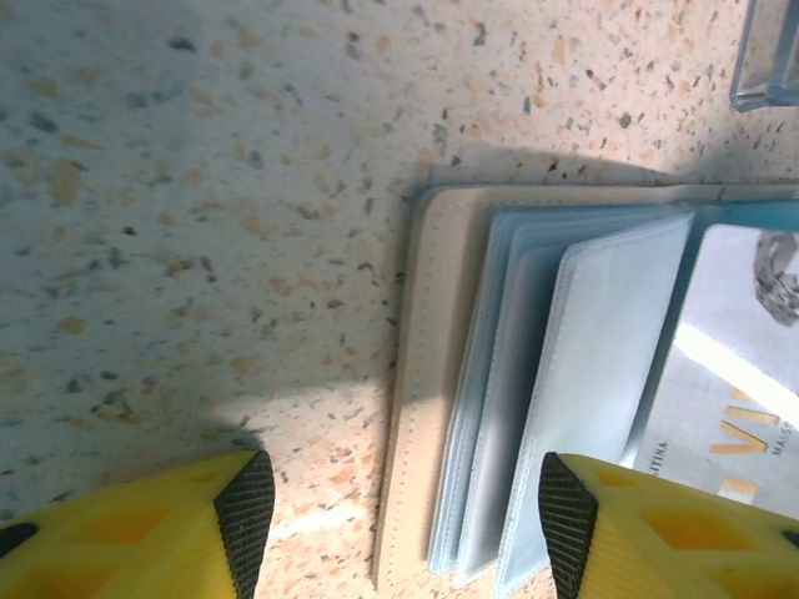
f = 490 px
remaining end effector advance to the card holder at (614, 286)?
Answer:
2.7 centimeters
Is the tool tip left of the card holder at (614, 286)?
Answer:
yep
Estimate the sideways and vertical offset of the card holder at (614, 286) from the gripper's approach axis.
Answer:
4.4 centimeters to the right, 2.8 centimeters up
